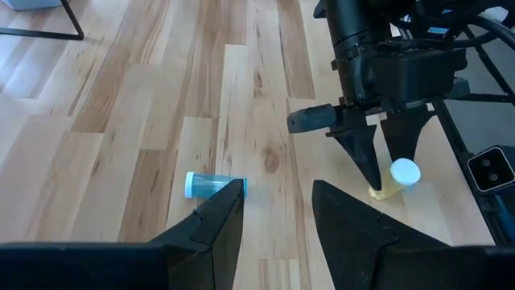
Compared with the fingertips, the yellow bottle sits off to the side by 12.5 centimeters right.
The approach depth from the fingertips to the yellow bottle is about 12.8 centimeters.
